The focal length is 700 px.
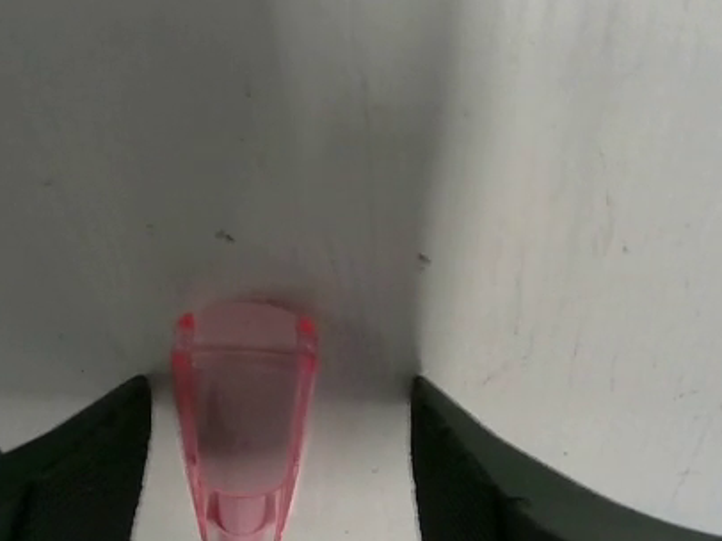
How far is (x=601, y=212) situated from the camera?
4.72 inches

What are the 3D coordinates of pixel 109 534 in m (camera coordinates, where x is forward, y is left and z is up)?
(0.111, 0.042, -0.044)

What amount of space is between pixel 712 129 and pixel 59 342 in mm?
121

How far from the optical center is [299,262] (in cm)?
12.4

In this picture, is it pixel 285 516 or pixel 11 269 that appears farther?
pixel 285 516

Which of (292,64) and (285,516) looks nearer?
(292,64)

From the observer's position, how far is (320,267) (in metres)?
0.125

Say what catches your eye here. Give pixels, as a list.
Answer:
- pink-clear tube (246,427)

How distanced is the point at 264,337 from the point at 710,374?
0.095 metres

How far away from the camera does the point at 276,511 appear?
16.1 centimetres

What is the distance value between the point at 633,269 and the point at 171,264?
8.3cm

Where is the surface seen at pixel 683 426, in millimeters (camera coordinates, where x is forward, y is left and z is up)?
(162, -74, -36)

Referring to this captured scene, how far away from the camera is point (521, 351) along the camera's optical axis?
14.2 centimetres

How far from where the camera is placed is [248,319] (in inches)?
4.90

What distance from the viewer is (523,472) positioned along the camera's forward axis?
94 millimetres

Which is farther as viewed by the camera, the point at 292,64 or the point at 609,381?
the point at 609,381

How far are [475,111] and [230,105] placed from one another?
0.119 ft

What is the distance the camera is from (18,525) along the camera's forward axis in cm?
7.6
